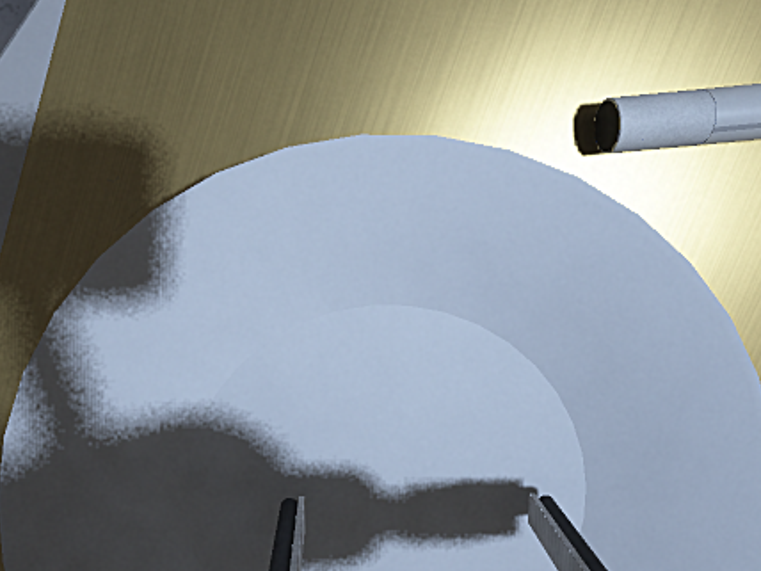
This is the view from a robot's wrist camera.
The plate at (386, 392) is located 0.035 meters from the end effector's fingertips.
The battery is located 0.129 meters from the end effector's fingertips.
Pixel (159, 93) is located 0.137 meters from the end effector's fingertips.
